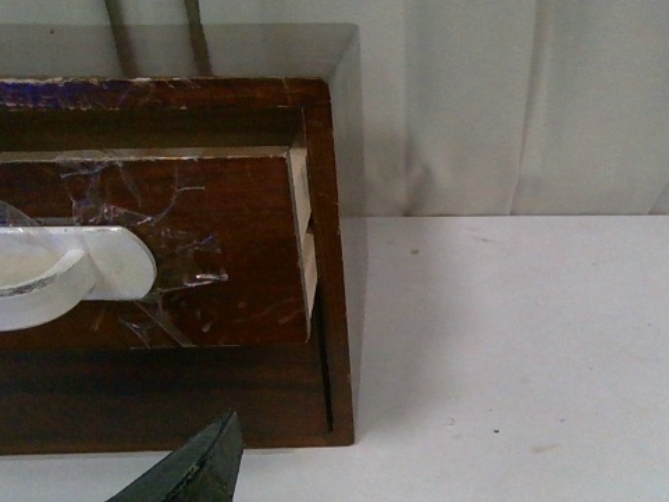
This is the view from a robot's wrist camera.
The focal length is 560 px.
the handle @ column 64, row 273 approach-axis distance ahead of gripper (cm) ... 9
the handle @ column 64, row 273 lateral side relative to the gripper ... left
